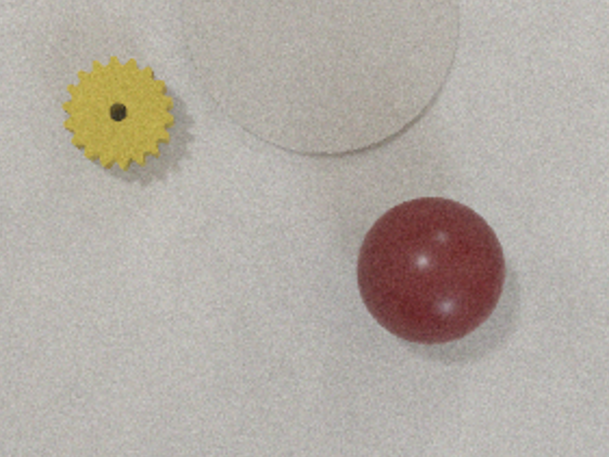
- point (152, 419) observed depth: 13 in
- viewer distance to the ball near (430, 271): 12 in
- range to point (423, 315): 12 in
